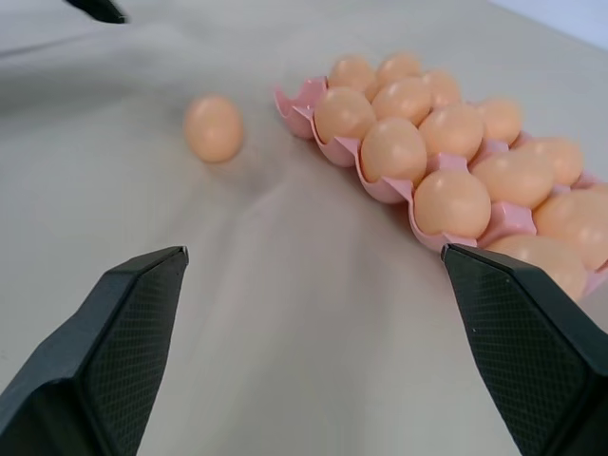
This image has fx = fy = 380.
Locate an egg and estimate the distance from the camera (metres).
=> [214, 126], 0.23 m
